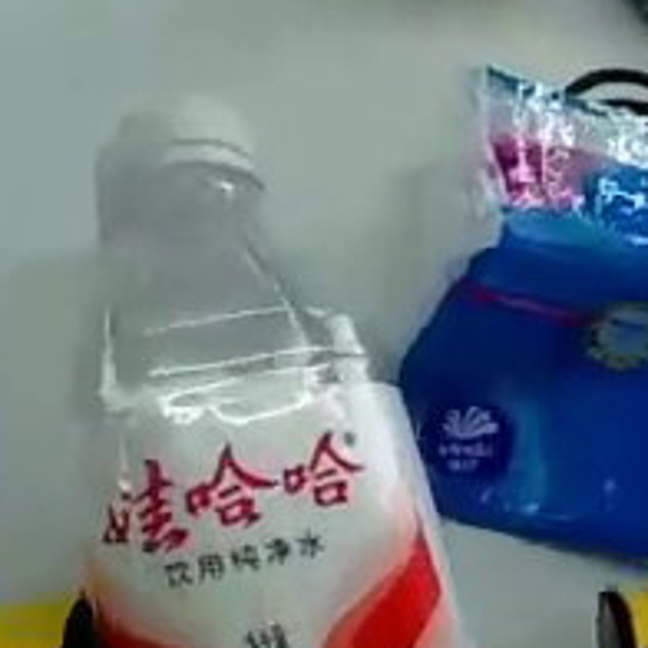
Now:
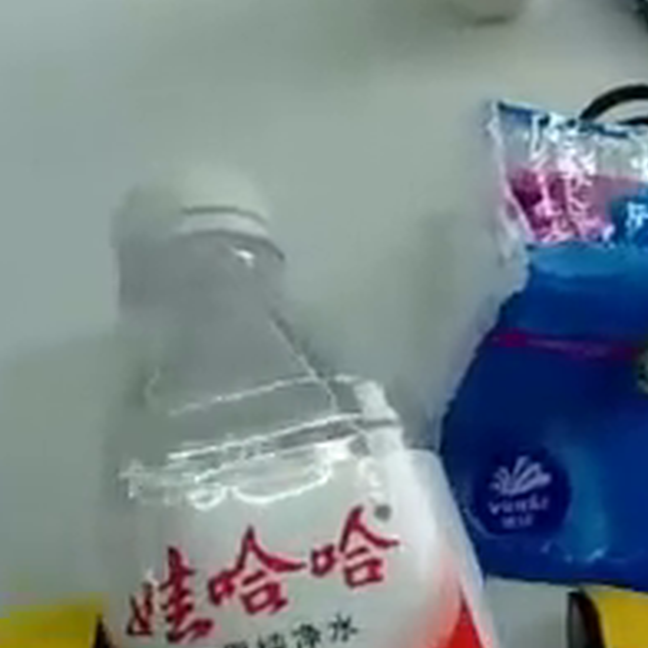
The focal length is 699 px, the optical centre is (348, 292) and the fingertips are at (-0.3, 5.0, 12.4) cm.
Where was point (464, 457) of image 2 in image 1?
[419, 398]
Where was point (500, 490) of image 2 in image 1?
[451, 433]
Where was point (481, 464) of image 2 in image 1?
[433, 406]
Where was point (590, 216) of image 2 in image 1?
[562, 186]
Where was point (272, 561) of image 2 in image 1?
[247, 477]
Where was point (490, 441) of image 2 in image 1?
[444, 387]
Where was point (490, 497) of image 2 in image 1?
[441, 439]
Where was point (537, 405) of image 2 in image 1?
[492, 358]
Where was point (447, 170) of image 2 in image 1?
[433, 128]
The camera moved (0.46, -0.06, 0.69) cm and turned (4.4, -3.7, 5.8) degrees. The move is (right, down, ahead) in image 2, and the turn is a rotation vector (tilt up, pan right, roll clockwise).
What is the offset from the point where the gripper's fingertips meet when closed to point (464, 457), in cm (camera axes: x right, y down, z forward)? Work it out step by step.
In image 1: (419, 398)
Lens distortion: too large to triangulate
Depth by eye ≈ 13.5 cm
Right of the camera = (x - centre x) * depth / focal length = (464 - 348) * 13.5 / 699 = 2.2 cm
Down from the camera = (y - centre y) * depth / focal length = (457 - 292) * 13.5 / 699 = 3.2 cm
From the fingertips = (right, down, depth) - fingertips = (2.2, 3.2, 13.5) - (-0.3, 5.0, 12.4) = (2.5, -1.8, 1.1) cm
Between the fingers? maybe
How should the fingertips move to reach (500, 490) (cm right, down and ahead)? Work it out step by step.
In image 1: (451, 433)
Lens distortion: too large to triangulate
Depth by eye ≈ 13.4 cm
Right of the camera ≈ 3.1 cm
Down from the camera ≈ 4.0 cm
From the fingertips = (right, down, depth) - fingertips = (3.1, 4.0, 13.4) - (-0.3, 5.0, 12.4) = (3.4, -1.0, 1.0) cm
Between the fingers? maybe
